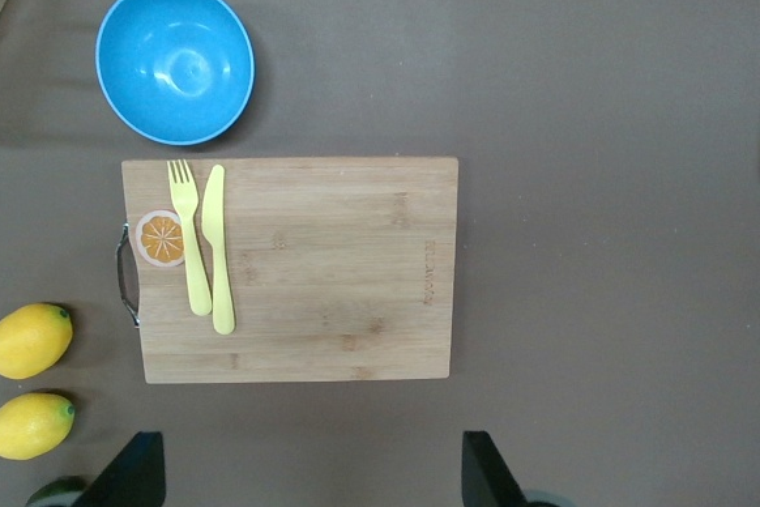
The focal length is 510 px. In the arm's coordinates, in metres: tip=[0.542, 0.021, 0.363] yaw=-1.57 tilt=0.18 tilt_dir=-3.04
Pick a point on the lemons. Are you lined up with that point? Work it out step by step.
Lemons: at (26, 340)
Spot straight below the gripper: (328, 220)
Gap right in the picture ≈ -0.293 m
Gap up in the picture ≈ -0.100 m
Picture right, in the arm's axes = (cos(yaw), sin(yaw)) = (cos(-1.57), sin(-1.57)) = (0.001, -1.000)
Picture up, in the arm's axes = (-sin(yaw), cos(yaw)) = (1.000, 0.001)
Move = gap right · picture right + gap up · picture up = -0.293 · (0.001, -1.000) + (-0.100) · (1.000, 0.001) = (-0.100, 0.293) m
Goal = tip + move = (0.542, 0.021) + (-0.100, 0.293) = (0.442, 0.314) m
Length of the move = √((-0.100)² + 0.293²) = 0.310 m
Lined up (within 0.02 m)? 0.310 ≥ 0.02, so no
